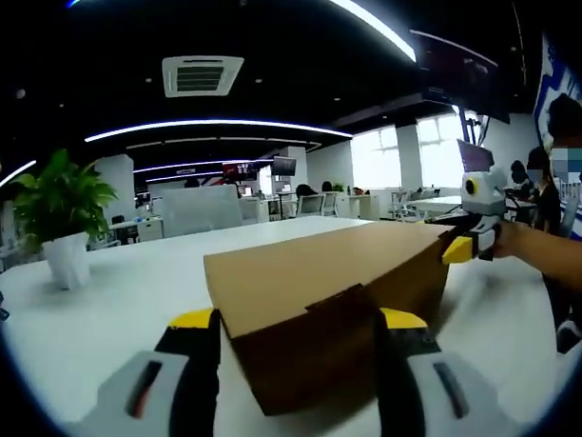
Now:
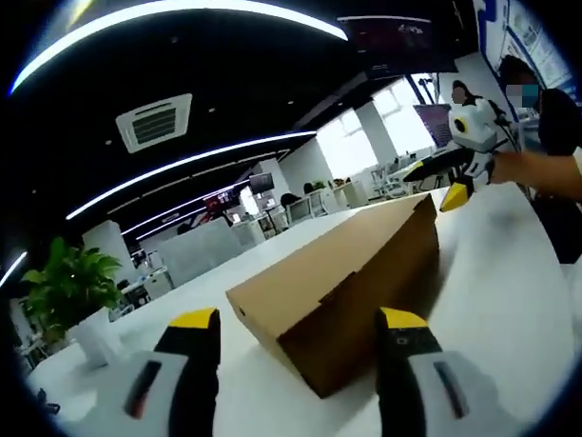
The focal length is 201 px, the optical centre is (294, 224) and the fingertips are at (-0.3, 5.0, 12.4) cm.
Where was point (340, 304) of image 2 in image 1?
[330, 317]
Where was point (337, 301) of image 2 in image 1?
[326, 314]
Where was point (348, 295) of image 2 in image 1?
[341, 311]
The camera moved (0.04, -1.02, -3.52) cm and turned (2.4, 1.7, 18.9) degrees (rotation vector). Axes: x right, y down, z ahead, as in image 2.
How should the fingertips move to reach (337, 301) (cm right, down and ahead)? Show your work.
Match in image 1: (326, 314)
Lens distortion: too large to triangulate
Estimated depth ≈ 13.8 cm
Right of the camera ≈ 3.2 cm
Down from the camera ≈ 5.6 cm
Offset = (right, down, depth) − fingertips = (3.2, 5.6, 13.8) − (-0.3, 5.0, 12.4) = (3.5, 0.6, 1.4) cm
If I closed now, would that point be between the fingertips? maybe
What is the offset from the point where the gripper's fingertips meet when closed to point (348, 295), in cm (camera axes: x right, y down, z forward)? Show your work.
Match in image 1: (341, 311)
Lens distortion: too large to triangulate
Estimated depth ≈ 14.6 cm
Right of the camera ≈ 4.2 cm
Down from the camera ≈ 5.5 cm
Offset = (right, down, depth) − fingertips = (4.2, 5.5, 14.6) − (-0.3, 5.0, 12.4) = (4.5, 0.5, 2.2) cm
If I closed now, would that point be between the fingertips? no
